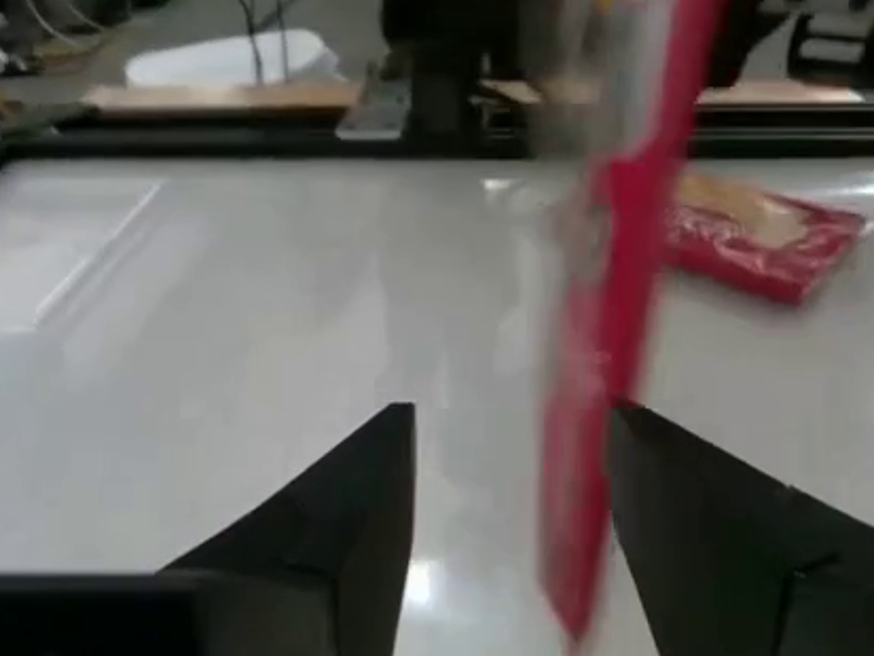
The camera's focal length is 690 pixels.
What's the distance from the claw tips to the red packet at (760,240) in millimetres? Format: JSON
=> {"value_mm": 329}
